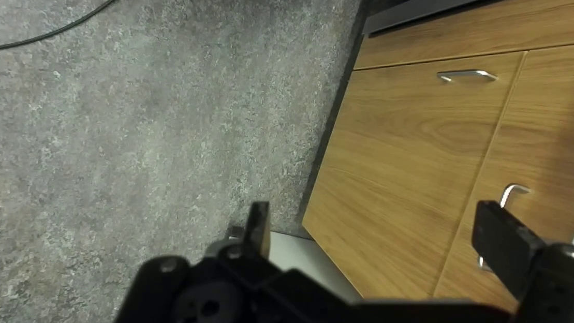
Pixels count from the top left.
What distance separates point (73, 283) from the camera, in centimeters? about 112.5cm
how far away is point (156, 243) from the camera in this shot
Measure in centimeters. about 115.8cm
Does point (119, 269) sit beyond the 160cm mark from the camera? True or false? false
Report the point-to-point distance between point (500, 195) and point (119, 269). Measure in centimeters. about 106.6cm
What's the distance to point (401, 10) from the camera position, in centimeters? about 82.4cm
